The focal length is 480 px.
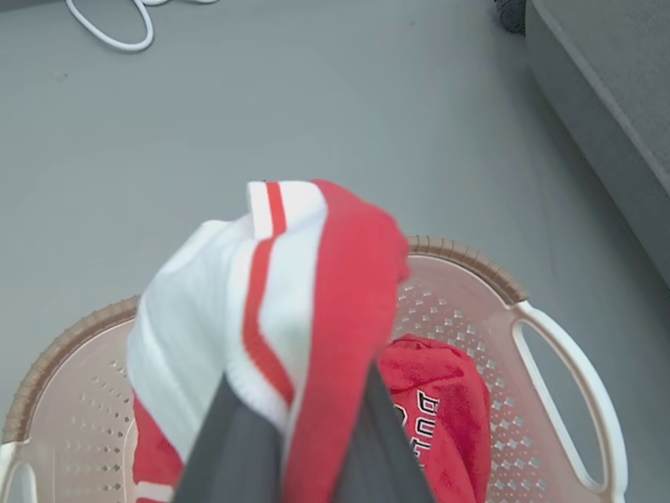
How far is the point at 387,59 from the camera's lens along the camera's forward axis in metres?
0.566

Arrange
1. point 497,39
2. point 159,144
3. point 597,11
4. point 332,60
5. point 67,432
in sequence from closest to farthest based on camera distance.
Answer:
1. point 67,432
2. point 597,11
3. point 159,144
4. point 332,60
5. point 497,39

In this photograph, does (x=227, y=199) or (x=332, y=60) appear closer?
(x=227, y=199)

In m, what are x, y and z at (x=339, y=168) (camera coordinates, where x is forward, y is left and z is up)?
(0.491, -0.005, 0.085)

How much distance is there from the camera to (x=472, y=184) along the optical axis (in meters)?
0.506

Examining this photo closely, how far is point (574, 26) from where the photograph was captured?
422 millimetres

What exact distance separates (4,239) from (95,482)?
0.804 ft

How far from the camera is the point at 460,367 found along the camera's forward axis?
0.956 feet

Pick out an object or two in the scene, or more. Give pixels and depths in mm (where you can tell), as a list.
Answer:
- striped garment (275, 273)
- basket (471, 260): 288 mm

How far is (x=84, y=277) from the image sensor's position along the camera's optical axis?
0.409 metres

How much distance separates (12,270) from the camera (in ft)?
1.319

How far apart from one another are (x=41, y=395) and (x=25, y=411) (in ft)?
0.033

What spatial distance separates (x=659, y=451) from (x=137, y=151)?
0.552 metres

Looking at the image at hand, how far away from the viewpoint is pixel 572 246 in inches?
19.27

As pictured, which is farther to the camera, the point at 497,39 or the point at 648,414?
the point at 497,39

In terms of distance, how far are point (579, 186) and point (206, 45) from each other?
1.450ft

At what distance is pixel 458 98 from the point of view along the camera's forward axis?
1.819ft

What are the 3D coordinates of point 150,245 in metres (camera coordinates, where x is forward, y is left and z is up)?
(0.429, 0.169, 0.006)
